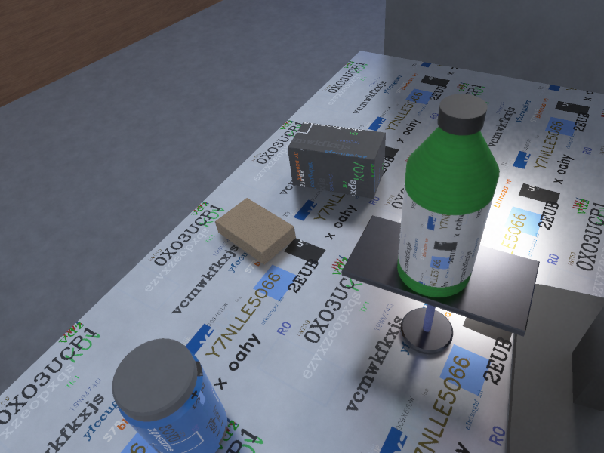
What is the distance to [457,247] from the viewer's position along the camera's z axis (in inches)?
13.82

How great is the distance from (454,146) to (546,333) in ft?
0.949

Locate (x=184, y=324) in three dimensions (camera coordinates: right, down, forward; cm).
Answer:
(-14.1, 11.7, 54.4)

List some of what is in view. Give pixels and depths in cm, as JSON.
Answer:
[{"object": "jar", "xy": [169, 399], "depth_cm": 35.1}, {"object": "bottle", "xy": [447, 200], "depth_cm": 31.7}, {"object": "box", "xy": [337, 158], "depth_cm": 63.3}]

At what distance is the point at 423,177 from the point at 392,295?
0.252m

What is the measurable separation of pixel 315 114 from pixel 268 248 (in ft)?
1.139

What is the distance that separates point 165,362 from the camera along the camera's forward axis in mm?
373

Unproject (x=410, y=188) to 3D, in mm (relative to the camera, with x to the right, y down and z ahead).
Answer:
(81, -28, 338)

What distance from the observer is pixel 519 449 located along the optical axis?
1.335ft

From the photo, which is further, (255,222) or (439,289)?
(255,222)

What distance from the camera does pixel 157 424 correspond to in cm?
35.7

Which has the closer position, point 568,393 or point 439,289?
point 439,289

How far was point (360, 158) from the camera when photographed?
0.619 meters

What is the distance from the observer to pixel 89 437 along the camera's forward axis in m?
0.461

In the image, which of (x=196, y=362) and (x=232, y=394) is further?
(x=232, y=394)

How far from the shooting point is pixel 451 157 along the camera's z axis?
308 mm

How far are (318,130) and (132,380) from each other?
43.6cm

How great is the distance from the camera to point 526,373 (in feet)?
1.490
